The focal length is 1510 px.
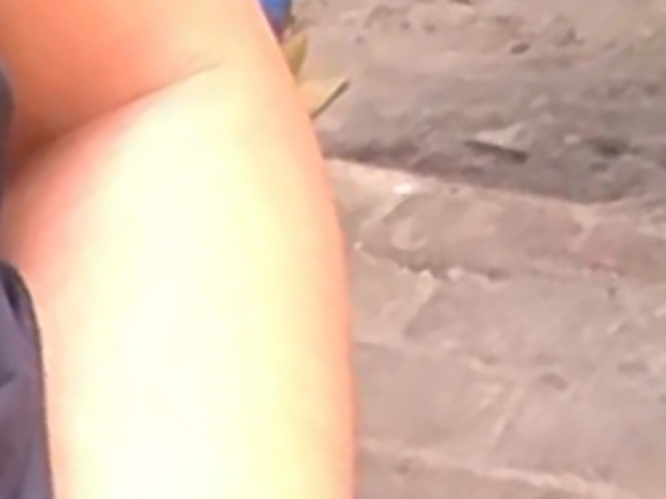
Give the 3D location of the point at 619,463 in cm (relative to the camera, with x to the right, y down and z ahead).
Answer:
(15.1, 11.2, 79.0)

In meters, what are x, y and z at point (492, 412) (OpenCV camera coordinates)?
(0.090, 0.092, 0.848)

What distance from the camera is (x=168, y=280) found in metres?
0.276

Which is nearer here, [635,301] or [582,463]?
[582,463]

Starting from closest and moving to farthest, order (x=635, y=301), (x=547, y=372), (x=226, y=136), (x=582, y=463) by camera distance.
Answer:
(x=226, y=136) → (x=582, y=463) → (x=547, y=372) → (x=635, y=301)

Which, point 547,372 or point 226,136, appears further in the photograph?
point 547,372

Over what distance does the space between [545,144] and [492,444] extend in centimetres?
46.7

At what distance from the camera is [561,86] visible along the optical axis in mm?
1353

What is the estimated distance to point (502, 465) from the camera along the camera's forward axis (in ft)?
2.635

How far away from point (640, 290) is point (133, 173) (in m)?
0.760

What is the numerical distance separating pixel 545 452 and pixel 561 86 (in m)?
0.611

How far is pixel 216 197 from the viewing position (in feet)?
0.945

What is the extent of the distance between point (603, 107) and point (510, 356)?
446 millimetres

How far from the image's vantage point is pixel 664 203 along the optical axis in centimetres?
111.5

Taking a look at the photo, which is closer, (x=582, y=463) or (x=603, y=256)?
(x=582, y=463)

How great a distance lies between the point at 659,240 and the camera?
108.0 centimetres

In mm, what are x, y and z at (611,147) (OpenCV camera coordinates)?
(227, -83, 1218)

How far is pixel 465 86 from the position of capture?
1.356 m

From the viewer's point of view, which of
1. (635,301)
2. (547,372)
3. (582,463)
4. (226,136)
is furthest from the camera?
(635,301)

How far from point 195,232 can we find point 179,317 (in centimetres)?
1.8

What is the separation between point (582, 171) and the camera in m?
1.189

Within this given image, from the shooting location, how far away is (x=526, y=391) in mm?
871

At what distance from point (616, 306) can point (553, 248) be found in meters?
0.093
